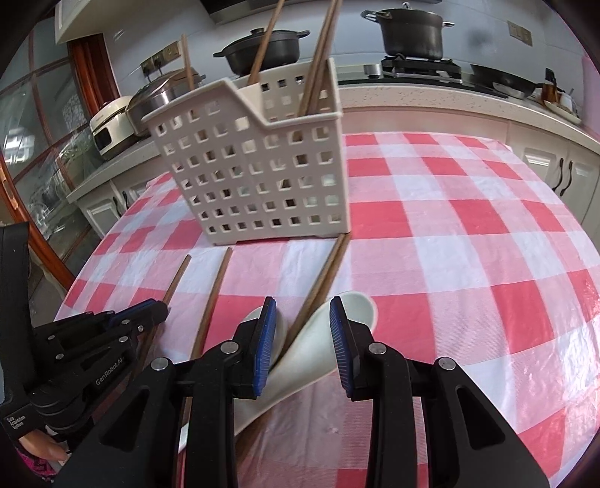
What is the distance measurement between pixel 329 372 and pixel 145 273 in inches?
9.25

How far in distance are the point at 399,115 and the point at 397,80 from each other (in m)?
0.112

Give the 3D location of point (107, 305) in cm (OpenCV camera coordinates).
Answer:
(-24.0, 7.1, 20.4)

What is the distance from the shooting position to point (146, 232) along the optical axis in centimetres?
30.1

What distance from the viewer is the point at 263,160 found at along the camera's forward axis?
0.518 ft

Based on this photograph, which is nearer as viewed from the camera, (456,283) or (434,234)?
(456,283)

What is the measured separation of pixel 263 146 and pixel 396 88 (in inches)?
13.18

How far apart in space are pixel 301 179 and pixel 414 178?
0.170m

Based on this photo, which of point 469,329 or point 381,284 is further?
point 381,284

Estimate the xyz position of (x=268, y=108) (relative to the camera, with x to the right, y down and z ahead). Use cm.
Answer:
(-3.2, -13.6, 19.4)

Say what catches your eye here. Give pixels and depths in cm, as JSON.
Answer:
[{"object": "cream perforated holder", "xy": [258, 169], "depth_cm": 16.4}]

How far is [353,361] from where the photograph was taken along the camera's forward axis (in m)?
0.073

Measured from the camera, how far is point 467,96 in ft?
0.934

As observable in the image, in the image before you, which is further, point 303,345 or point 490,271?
point 490,271

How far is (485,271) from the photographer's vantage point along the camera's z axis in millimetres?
144

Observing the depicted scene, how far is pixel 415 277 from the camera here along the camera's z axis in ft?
0.522

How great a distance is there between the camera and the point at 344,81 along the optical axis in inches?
15.32

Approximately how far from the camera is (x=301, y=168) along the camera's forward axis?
160 millimetres
